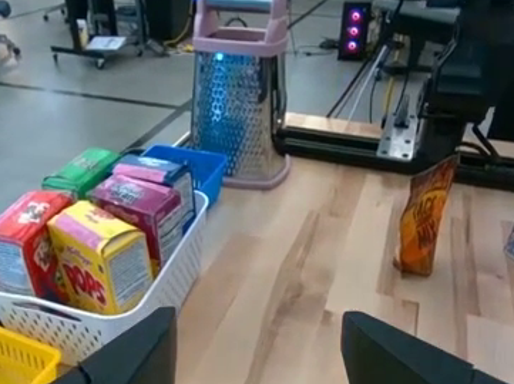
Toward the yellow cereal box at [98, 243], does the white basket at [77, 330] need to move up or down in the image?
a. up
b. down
a

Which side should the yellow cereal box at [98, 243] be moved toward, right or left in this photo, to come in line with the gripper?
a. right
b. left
a

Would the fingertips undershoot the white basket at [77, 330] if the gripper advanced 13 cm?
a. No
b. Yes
b

